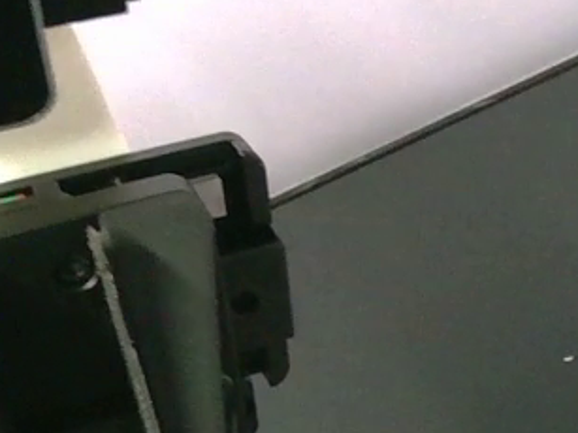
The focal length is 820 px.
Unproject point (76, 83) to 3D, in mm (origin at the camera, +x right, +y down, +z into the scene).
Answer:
(-43, -27, 169)

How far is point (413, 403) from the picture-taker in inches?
21.20

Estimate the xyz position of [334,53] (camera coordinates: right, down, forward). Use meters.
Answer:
(0.042, -0.148, 0.756)

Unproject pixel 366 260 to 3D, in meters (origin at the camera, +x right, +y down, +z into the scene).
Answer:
(0.062, 0.036, 0.651)

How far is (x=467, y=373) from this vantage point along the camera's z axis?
546mm

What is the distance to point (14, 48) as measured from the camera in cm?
12.7

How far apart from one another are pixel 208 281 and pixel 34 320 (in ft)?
0.116

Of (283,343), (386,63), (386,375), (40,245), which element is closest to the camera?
(40,245)

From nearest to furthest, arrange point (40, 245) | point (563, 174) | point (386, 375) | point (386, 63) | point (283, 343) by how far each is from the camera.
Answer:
point (40, 245)
point (283, 343)
point (386, 375)
point (563, 174)
point (386, 63)

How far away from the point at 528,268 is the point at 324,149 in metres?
0.272

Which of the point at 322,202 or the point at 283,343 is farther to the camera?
the point at 322,202

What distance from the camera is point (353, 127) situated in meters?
0.809

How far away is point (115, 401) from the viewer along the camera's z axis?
0.166 meters

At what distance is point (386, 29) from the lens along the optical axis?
767mm

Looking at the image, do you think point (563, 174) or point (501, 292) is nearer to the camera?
point (501, 292)

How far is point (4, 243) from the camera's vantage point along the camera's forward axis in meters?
0.144

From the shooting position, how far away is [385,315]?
0.603 metres

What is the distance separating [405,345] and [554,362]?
0.103 metres

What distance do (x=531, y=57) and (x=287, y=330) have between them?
741mm

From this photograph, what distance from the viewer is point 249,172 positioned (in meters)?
0.172

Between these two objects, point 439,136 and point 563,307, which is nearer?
point 563,307

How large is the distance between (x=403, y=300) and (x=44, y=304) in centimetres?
47.8
